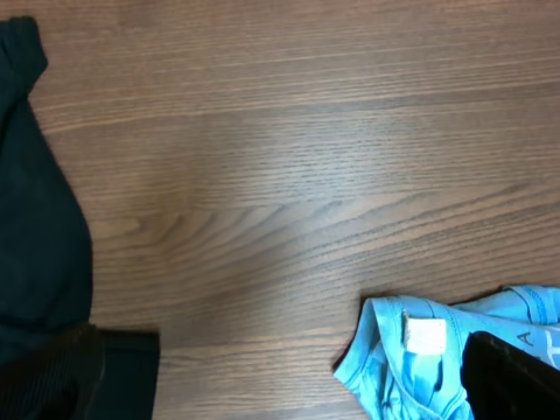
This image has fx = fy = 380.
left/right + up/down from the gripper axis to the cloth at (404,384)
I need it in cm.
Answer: right 10.3; down 20.4
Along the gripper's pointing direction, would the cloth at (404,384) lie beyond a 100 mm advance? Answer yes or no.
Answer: yes
